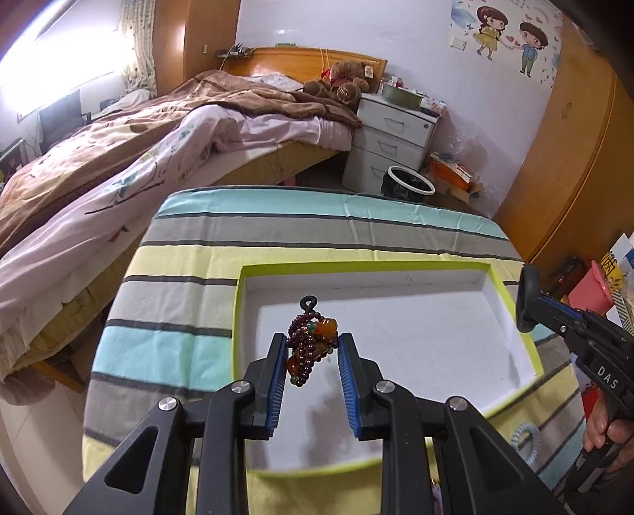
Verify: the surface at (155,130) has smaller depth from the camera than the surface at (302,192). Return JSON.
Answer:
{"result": false}
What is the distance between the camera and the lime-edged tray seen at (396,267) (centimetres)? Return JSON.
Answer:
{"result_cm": 21.9}
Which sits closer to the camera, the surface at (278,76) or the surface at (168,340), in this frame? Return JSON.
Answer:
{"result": "surface at (168,340)"}
